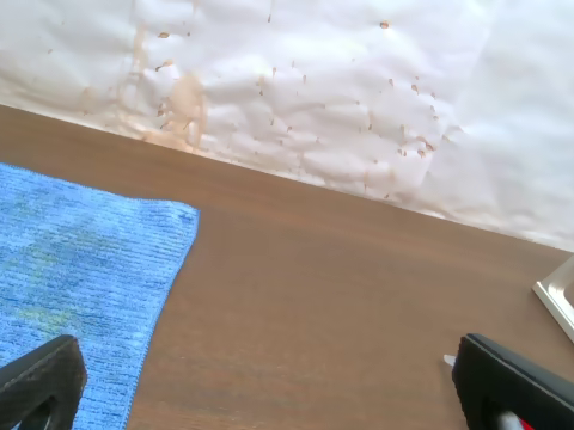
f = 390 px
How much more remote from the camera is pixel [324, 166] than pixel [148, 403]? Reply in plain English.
From the viewpoint, pixel [324, 166] is farther than pixel [148, 403] by approximately 36.9 centimetres.

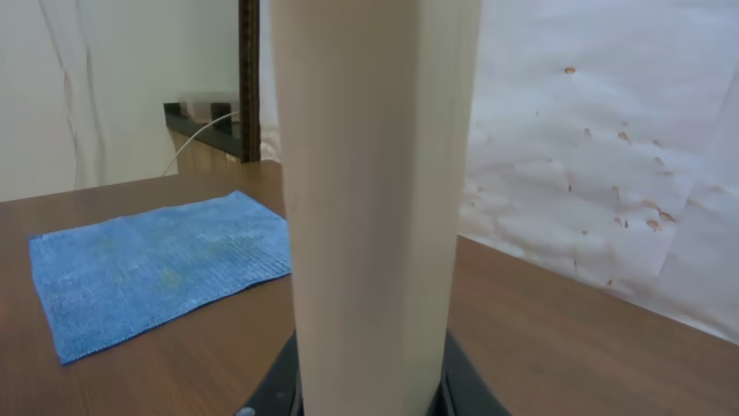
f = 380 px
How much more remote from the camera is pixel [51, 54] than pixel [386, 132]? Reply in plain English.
From the viewpoint, pixel [51, 54] is farther than pixel [386, 132] by approximately 114.6 centimetres.

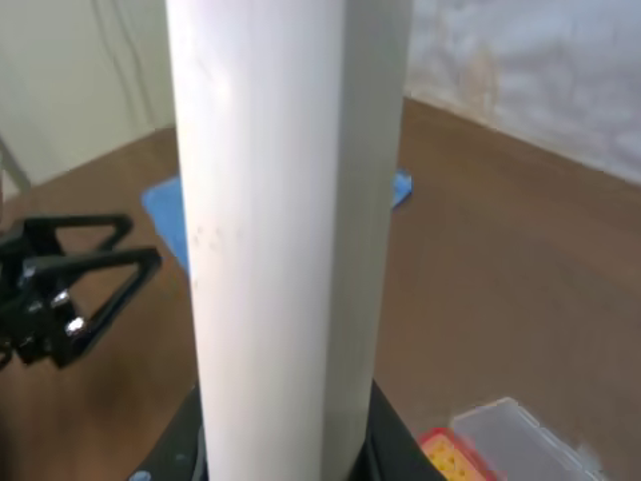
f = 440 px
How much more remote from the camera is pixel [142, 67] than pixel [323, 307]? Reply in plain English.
From the viewpoint, pixel [142, 67] is farther than pixel [323, 307] by approximately 144.1 centimetres.

